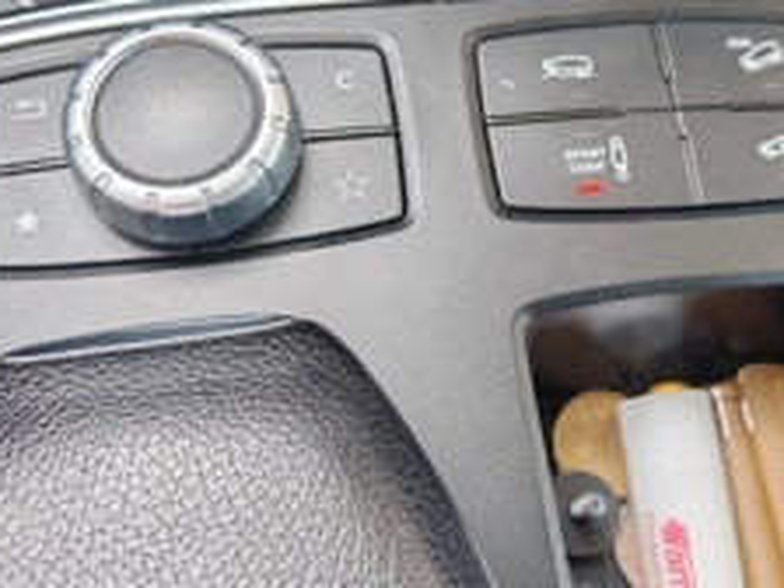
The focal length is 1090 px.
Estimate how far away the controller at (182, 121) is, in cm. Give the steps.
Edges: (64, 134), (301, 134)
Physical size ~ 4.7 cm
Apparent size = 301 - 64 = 237 px
Depth = focal length * physical size / apparent size = 1090 * 4.7 / 237 = 21.6 cm
